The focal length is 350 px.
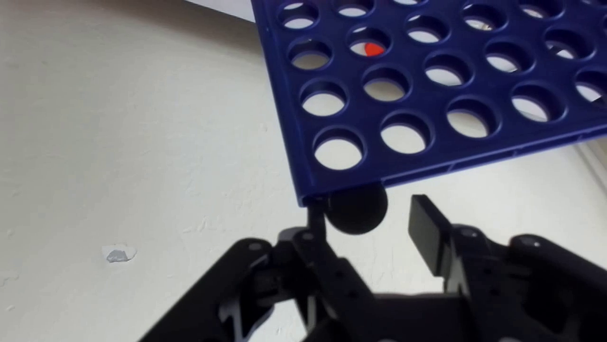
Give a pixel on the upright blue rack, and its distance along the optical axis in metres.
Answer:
(439, 98), 0.185 metres

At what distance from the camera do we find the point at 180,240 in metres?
0.297

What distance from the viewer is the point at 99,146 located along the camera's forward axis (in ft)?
0.946

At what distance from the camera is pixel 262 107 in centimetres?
40.2

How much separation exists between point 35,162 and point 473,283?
0.981 feet

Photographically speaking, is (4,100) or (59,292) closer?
(59,292)

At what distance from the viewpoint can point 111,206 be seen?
277 mm

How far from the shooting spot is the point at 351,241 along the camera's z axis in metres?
0.394

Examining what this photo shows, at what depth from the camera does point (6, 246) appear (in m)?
0.232

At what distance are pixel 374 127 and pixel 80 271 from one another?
22.9 cm

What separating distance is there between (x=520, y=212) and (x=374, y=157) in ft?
2.060

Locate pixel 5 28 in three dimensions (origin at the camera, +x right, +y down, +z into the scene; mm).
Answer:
(-241, -116, 280)

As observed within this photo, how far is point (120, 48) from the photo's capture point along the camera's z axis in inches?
13.01

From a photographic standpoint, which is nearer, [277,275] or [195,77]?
[277,275]

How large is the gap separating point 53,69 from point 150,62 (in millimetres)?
81

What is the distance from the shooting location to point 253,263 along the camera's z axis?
0.365 feet

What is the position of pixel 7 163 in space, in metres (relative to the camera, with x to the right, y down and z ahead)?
(-0.213, -0.007, 0.249)

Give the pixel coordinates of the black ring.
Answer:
(357, 211)

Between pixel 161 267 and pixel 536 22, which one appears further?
pixel 161 267
